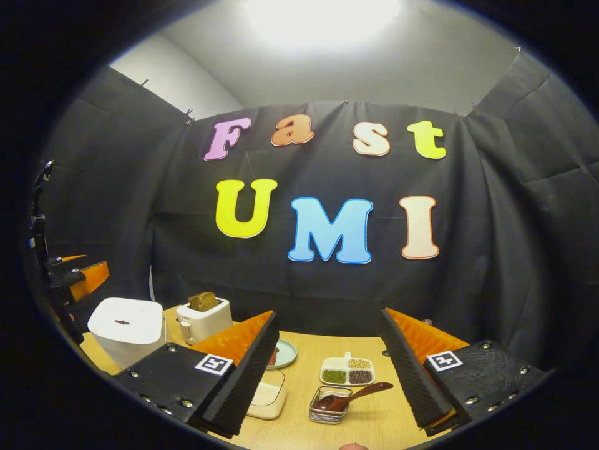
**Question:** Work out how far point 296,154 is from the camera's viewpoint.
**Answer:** 90 centimeters.

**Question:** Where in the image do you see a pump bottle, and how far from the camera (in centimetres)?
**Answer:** I can't find the pump bottle in this picture.

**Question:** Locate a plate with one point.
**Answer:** 286,353

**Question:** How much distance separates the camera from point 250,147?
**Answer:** Roughly 96 centimeters.

